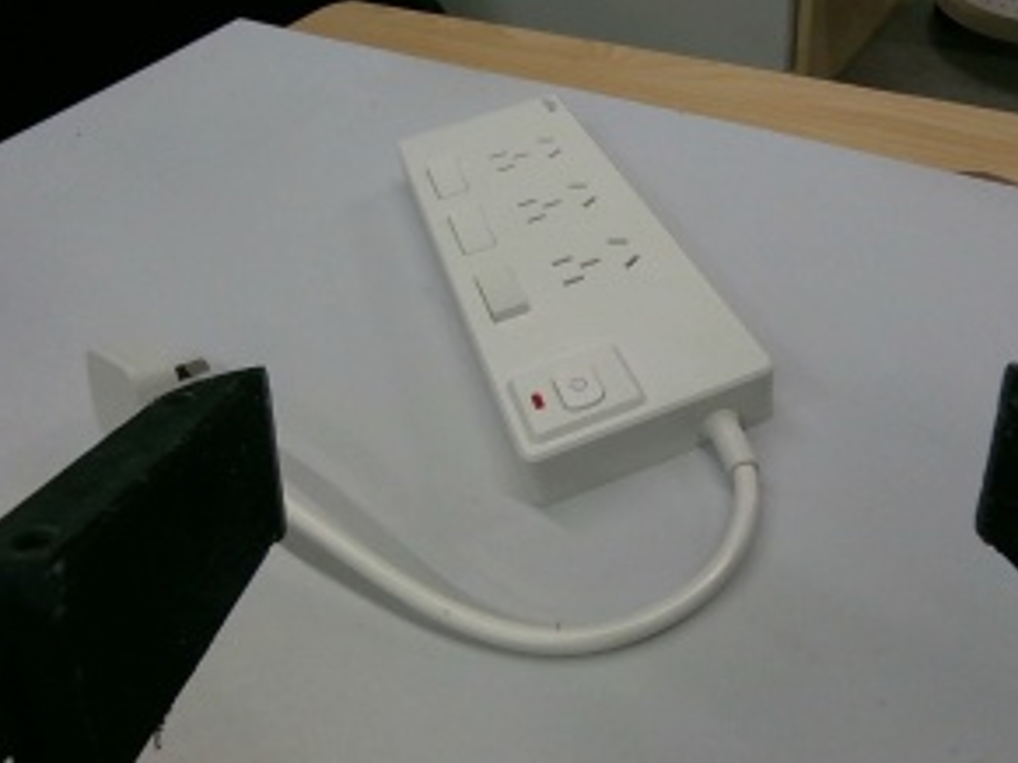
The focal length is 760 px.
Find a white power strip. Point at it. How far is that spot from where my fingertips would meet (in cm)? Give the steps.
Where the fingertips would meet: pixel (622, 386), depth ≈ 11.2 cm
White power strip: pixel (617, 351), depth ≈ 25.2 cm
Ahead = object depth − fingertip depth = 25.2 − 11.2 = 14.0 cm
Right of the fingertips ≈ 0.9 cm
Down from the fingertips ≈ -0.3 cm
Straight-line distance = √(ahead² + right² + down²) = √(14.0² + 0.9² + (-0.3)²) = 14.0 cm
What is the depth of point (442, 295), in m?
0.33
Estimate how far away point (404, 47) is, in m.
0.57
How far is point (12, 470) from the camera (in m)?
0.29
